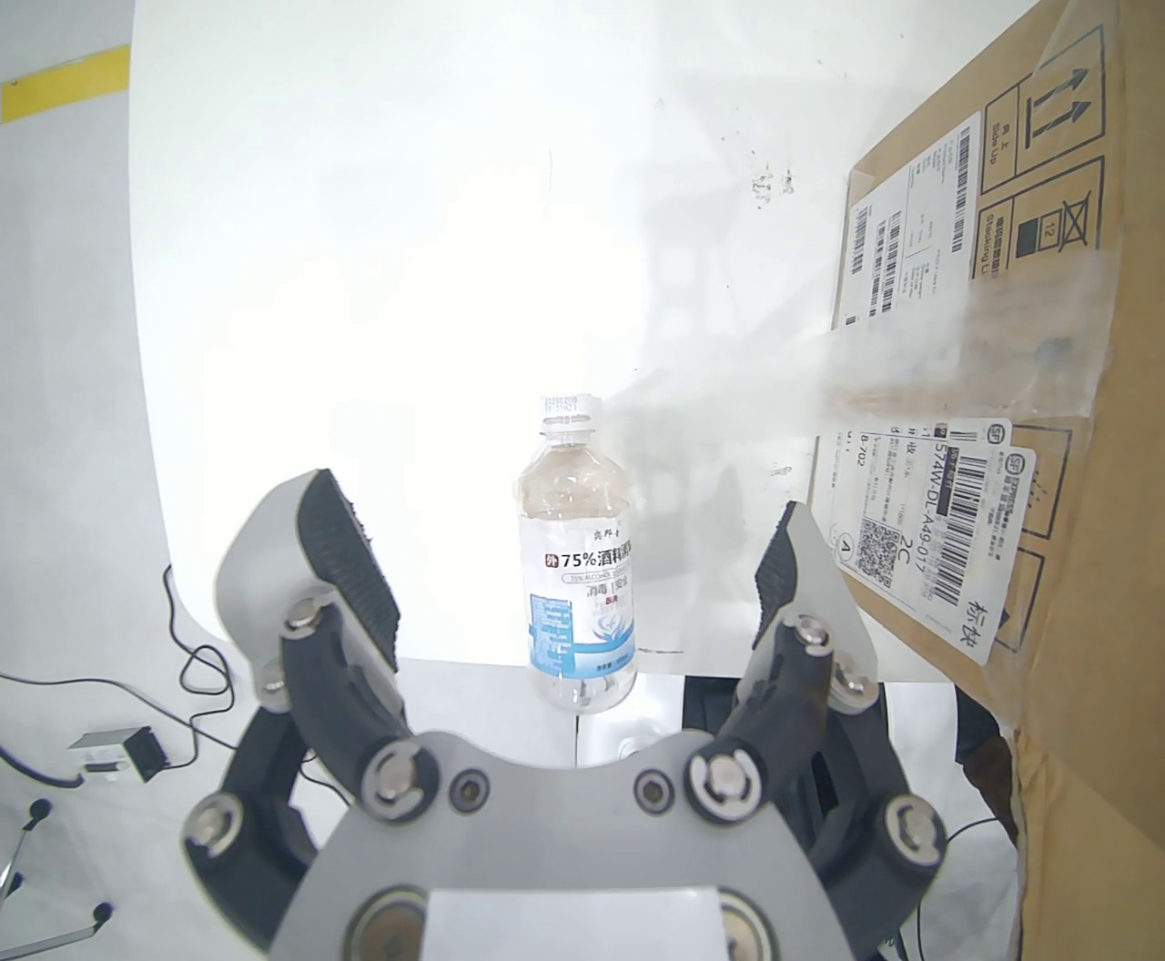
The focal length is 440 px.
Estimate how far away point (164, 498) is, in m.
0.298
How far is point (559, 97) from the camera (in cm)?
23.7
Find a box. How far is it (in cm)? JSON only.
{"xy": [1017, 335], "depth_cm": 13.0}
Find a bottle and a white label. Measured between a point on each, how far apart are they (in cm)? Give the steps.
Bottle: pixel (572, 495), depth ~ 21.5 cm
White label: pixel (576, 565), depth ~ 21.5 cm
Offset across the image ~ 3.5 cm
Depth offset = 21.5 - 21.5 = 0.0 cm
Total distance = sqrt(offset across the image**2 + depth offset**2) = sqrt(3.5**2 + 0.0**2) = 3.5 cm
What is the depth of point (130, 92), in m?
0.239
